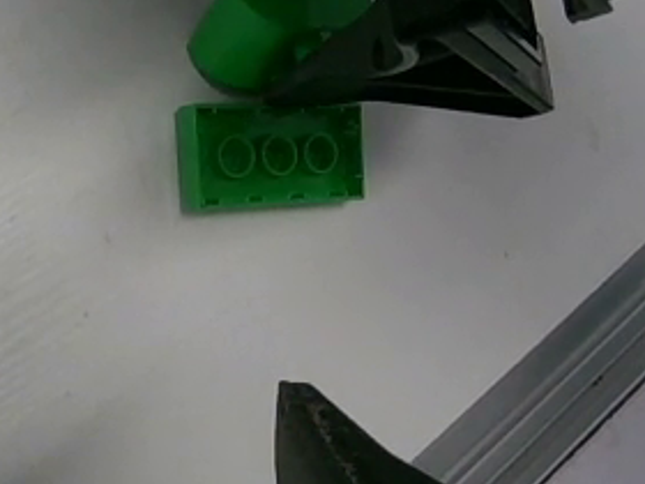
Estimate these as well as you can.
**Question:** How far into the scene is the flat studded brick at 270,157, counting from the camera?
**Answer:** 29 centimetres.

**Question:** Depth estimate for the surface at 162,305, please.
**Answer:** 27 centimetres.

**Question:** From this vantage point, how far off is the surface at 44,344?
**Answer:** 25 centimetres.

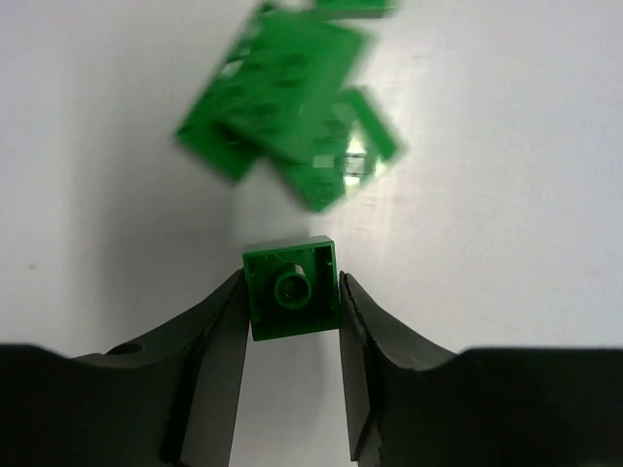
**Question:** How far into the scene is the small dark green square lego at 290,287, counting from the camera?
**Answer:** 14 centimetres.

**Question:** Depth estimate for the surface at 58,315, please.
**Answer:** 17 centimetres.

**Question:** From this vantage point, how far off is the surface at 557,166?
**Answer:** 17 centimetres.

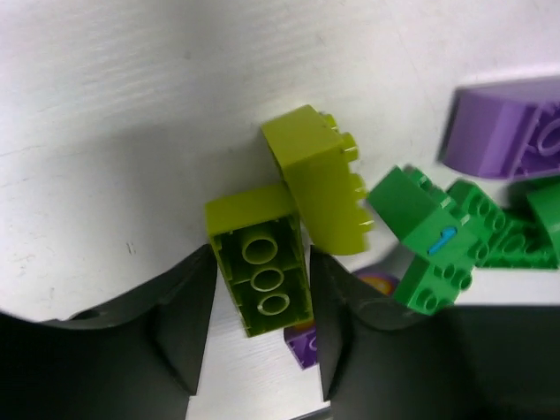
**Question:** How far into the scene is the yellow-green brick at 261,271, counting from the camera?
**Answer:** 13 centimetres.

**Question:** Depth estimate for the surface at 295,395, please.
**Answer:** 24 centimetres.

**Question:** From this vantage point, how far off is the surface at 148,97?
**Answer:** 11 centimetres.

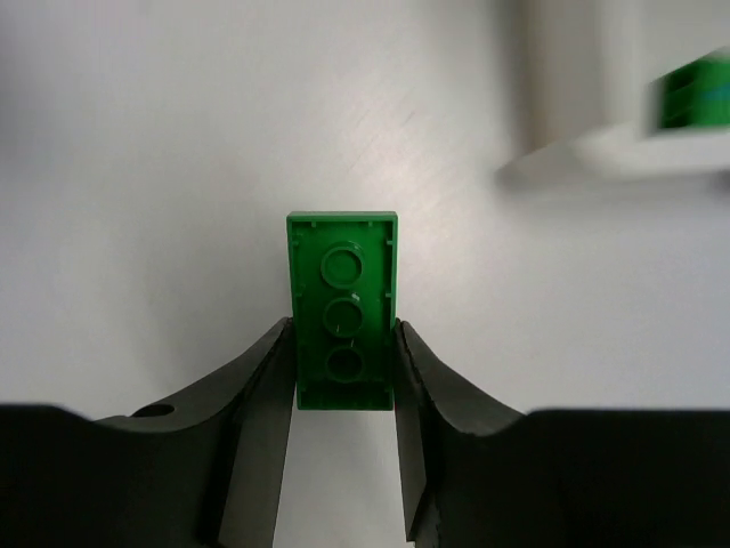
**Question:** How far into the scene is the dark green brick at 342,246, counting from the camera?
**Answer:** 13 centimetres.

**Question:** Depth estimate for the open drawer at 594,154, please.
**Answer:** 16 centimetres.

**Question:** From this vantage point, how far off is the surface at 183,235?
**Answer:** 23 centimetres.

